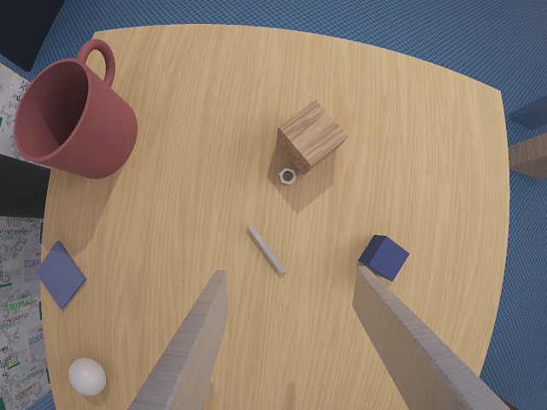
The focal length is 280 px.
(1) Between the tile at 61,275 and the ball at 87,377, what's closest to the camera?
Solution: the ball
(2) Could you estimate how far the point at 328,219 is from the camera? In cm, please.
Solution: 23.7 centimeters
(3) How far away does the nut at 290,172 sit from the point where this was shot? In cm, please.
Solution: 23.4 centimeters
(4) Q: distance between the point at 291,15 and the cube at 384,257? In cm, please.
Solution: 126.6 centimeters
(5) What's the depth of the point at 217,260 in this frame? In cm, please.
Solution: 23.1 centimeters
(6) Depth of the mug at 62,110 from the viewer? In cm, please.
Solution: 20.6 centimeters
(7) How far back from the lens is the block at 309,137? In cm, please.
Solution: 20.2 centimeters
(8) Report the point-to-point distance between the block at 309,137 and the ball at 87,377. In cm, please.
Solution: 29.1 centimeters
